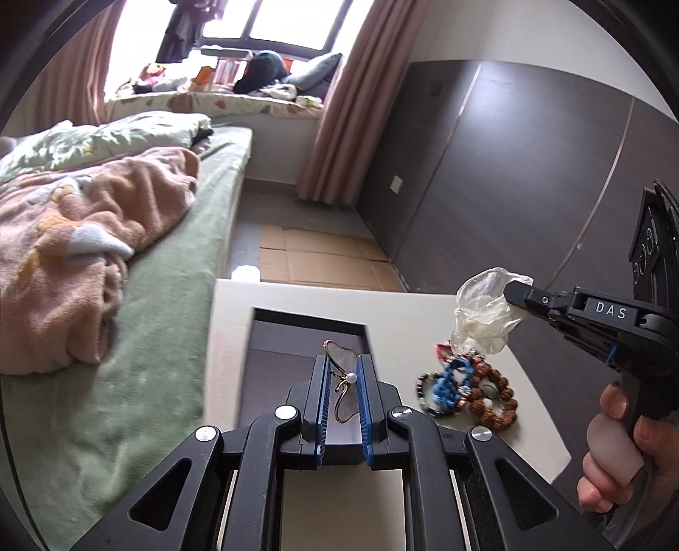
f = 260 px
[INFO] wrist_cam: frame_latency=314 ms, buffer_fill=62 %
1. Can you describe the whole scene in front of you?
You are in a bedroom, with your gripper over a pale table that holds a dark tray-like box and a pile of beaded bracelets. Another gripper, held by a hand on the right, has a crumpled whitish item in its jaws. Behind the table are a bed with green and pink covers, a cluttered window seat, curtains and dark wall panelling.
2. Is the dark grey wall panel at pixel 509,169 in excess of 400mm from the lens? Answer yes or no.
yes
3. What's the straight distance from pixel 525,154 over to the dark open-topped box at pixel 296,338 in millimetres?
909mm
4. Depth estimate for the green sheet at pixel 178,297, please. In millimetres, please.
263mm
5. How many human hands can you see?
One hand
6. From the camera's point of view, which is nearer: the pale cream tabletop at pixel 407,310 or pixel 508,398?
pixel 508,398
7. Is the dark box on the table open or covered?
The dark box is open at the top.
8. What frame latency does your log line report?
The log line reports a frame latency of 314 ms.
